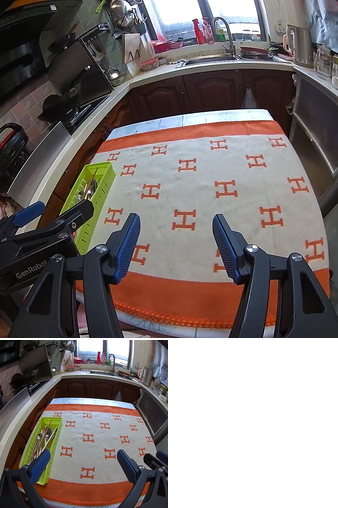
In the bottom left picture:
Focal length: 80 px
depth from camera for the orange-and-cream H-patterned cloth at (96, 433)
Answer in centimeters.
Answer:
36.6 centimeters
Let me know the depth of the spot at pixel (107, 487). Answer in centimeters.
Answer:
20.1 centimeters
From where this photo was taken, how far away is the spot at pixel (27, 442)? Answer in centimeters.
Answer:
32.0 centimeters
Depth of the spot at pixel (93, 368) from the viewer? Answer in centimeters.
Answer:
117.4 centimeters
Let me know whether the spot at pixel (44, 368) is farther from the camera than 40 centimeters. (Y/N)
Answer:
Y
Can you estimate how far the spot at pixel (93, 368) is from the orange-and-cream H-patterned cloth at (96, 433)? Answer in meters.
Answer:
1.340 meters
